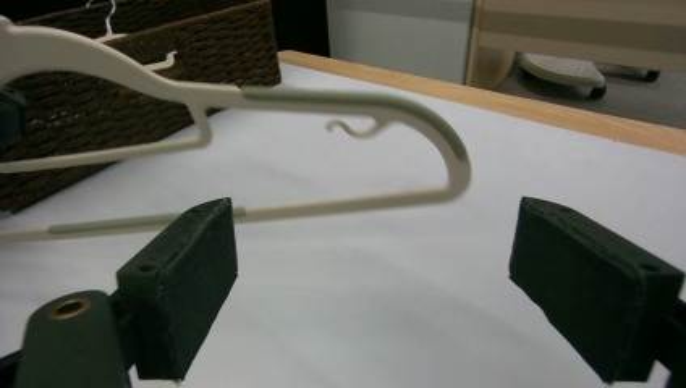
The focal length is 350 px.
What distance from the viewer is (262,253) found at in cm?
28.2

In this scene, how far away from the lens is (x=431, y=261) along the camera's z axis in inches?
10.27

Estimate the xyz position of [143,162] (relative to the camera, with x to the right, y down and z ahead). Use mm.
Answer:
(-231, -36, 405)

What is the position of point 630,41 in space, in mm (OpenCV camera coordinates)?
(907, -481, 1100)

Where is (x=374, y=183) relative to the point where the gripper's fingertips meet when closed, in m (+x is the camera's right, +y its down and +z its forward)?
(0.022, -0.016, 0.224)

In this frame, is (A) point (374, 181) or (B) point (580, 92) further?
(B) point (580, 92)

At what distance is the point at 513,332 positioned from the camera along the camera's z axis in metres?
0.214

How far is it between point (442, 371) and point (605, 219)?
7.34 inches

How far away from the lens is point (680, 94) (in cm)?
154.0

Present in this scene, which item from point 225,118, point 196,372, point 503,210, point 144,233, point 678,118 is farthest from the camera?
point 678,118

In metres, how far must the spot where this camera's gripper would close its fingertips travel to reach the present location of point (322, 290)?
0.153

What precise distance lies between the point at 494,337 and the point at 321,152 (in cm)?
24.6

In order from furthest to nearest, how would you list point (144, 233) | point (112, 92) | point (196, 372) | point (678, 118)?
1. point (678, 118)
2. point (112, 92)
3. point (144, 233)
4. point (196, 372)

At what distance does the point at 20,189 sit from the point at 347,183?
32.4cm

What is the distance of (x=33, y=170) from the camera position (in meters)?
0.347

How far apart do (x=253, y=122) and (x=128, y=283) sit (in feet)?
1.360

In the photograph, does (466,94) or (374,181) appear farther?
(466,94)

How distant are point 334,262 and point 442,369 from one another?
0.342 feet

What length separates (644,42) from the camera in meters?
1.079

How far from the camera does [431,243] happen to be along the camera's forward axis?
27.3 centimetres

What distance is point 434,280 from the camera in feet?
0.813

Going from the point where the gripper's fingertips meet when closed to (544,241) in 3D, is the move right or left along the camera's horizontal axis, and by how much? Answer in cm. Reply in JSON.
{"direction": "right", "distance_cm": 4.1}

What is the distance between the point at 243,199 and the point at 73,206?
0.179 meters

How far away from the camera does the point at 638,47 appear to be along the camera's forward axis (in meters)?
1.094

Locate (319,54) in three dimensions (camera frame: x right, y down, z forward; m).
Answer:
(-0.102, -0.626, 1.573)

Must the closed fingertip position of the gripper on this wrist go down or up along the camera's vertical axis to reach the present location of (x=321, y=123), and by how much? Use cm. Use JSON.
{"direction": "up", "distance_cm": 9.3}
